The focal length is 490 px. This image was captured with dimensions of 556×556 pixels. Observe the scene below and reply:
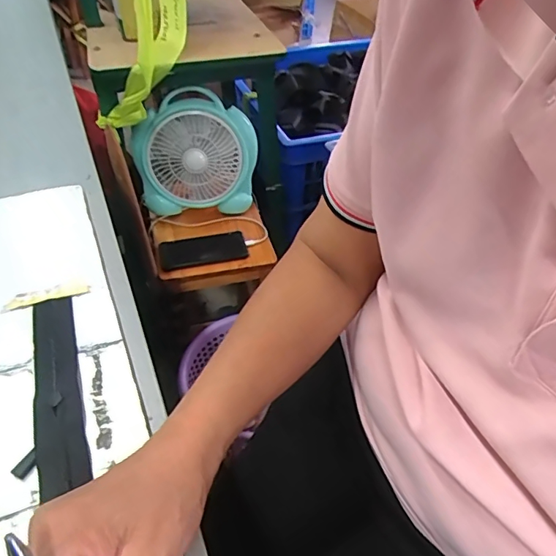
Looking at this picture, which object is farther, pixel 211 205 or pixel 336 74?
pixel 336 74

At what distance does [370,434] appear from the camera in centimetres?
38.6

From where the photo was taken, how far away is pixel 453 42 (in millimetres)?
227

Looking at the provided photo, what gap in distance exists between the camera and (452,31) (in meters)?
0.227

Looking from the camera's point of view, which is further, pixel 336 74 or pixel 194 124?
pixel 336 74

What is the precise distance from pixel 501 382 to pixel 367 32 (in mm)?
2104

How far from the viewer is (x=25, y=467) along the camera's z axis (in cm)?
31.2

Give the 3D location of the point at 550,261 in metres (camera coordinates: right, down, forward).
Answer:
(0.117, -0.007, 0.211)

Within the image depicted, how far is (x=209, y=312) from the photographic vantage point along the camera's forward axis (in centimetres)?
140.0

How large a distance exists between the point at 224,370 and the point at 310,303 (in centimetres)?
8.9

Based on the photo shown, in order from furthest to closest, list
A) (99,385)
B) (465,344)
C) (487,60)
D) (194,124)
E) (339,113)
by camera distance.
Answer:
(339,113) > (194,124) > (99,385) > (465,344) > (487,60)

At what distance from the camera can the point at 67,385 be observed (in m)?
0.352

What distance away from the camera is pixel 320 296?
380mm

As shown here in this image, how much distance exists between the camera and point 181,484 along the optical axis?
255 mm

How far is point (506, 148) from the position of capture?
0.715 feet

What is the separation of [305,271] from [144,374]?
145mm

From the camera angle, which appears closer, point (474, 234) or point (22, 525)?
point (474, 234)

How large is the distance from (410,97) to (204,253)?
77.7 cm

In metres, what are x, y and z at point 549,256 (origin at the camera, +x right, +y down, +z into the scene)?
(0.116, -0.009, 0.211)

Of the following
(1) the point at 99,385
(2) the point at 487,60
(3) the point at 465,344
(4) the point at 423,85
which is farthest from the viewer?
(1) the point at 99,385

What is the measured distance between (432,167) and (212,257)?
0.781 meters

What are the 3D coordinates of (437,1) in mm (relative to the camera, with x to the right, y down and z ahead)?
(73, -127, 226)

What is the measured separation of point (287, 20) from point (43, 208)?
1.445m
